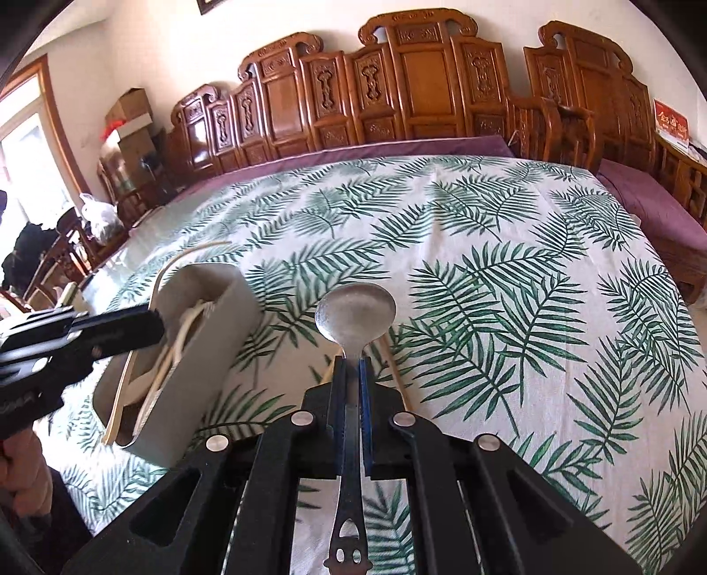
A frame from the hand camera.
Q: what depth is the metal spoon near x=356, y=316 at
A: About 0.143 m
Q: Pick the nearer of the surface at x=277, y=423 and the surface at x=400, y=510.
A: The surface at x=277, y=423
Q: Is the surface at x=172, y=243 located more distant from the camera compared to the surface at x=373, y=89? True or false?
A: False
